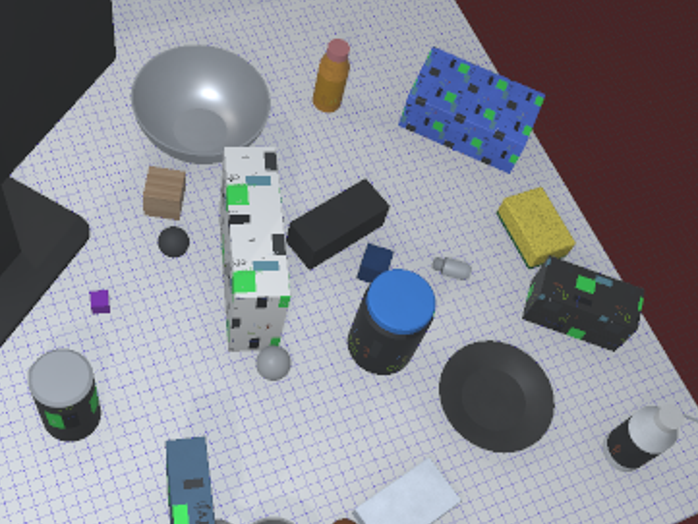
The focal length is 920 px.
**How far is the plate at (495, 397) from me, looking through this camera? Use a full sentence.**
Judging by eye, the plate at (495, 397) is 115.2cm from the camera.

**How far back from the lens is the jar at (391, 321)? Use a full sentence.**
Seen from the camera, the jar at (391, 321) lies at a depth of 103.3cm.

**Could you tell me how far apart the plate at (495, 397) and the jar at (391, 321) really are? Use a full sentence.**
In the real scene, the plate at (495, 397) and the jar at (391, 321) are separated by 20.9cm, point to point.

